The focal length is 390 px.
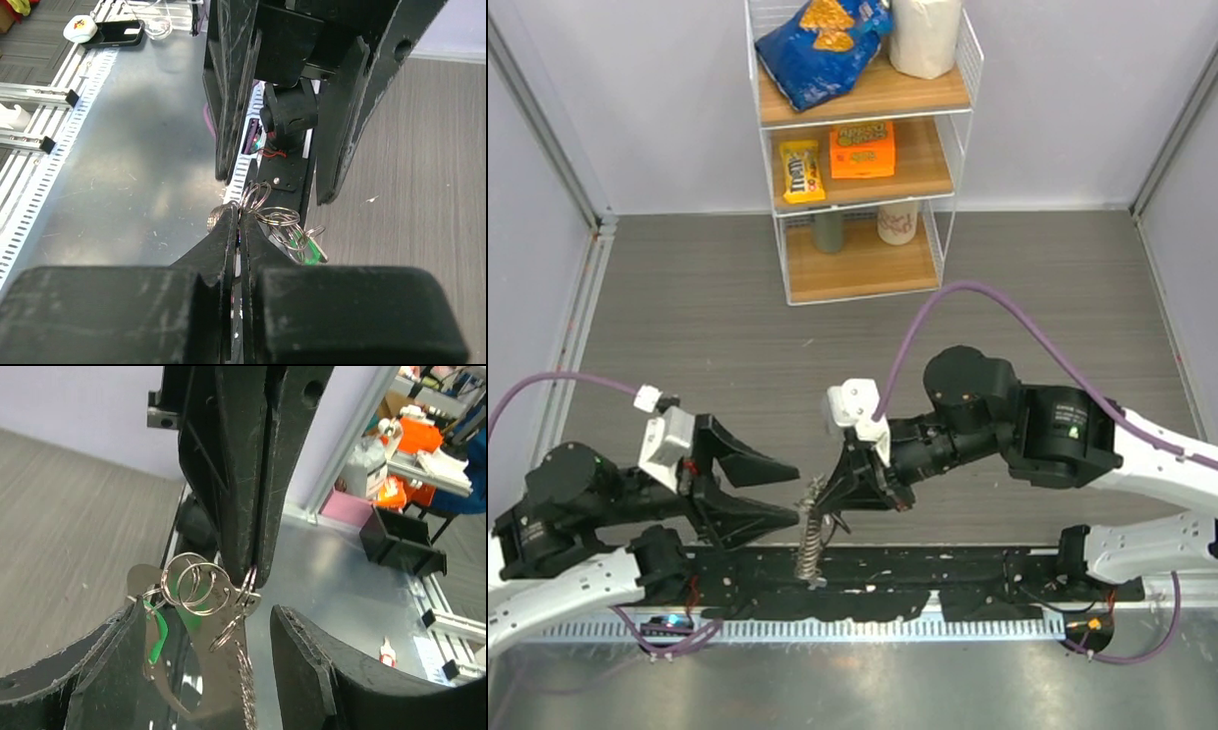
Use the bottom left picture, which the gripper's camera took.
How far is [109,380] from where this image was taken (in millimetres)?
732

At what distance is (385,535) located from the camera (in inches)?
31.46

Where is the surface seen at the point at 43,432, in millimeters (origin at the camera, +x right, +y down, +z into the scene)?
(-422, -246, 796)

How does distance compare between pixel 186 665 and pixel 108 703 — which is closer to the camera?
pixel 108 703

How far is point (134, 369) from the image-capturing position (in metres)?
0.72

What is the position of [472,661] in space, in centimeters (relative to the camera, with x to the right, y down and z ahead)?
(41.9, 20.8, 71.6)

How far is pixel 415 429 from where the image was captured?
1312 millimetres

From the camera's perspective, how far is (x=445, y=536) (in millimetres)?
3115

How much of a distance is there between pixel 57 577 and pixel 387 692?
1.847 feet

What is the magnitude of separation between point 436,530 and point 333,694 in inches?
83.12

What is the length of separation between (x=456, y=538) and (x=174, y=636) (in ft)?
10.45

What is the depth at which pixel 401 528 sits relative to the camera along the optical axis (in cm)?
90.6

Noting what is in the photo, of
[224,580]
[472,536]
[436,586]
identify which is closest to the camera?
[224,580]

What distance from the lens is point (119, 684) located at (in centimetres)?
9.8

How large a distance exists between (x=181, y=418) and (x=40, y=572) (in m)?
0.45

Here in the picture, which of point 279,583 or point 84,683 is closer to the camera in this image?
point 84,683

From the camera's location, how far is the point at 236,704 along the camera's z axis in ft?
0.56

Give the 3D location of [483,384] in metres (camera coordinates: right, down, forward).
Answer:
(0.482, -0.329, 0.811)

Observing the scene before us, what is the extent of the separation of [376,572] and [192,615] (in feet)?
2.37

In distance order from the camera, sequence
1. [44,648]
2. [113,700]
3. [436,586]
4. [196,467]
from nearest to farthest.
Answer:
[113,700], [196,467], [44,648], [436,586]

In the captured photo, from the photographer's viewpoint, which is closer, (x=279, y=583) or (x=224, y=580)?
(x=224, y=580)

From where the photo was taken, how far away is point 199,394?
0.17m

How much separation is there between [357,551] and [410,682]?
82.4 centimetres
